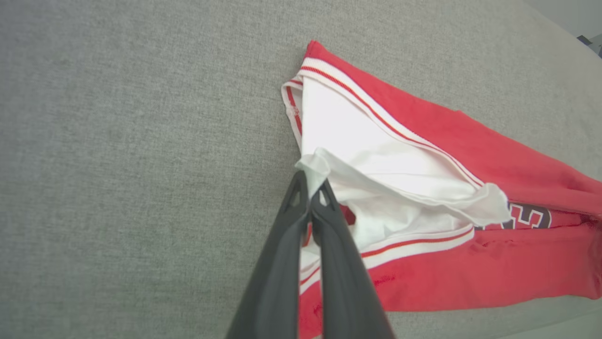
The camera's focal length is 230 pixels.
Q1. What distance separates point [126, 265] from the camera? In centimeters, please. Roughly is fine.
A1. 12

Q2. Which one is less deep in the scene, point [153, 105] or point [262, 66]?
A2. point [153, 105]

Q3. Calculate the distance from point [183, 287] to point [503, 174]. In centimeters, please. Roughly is fine.
A3. 28

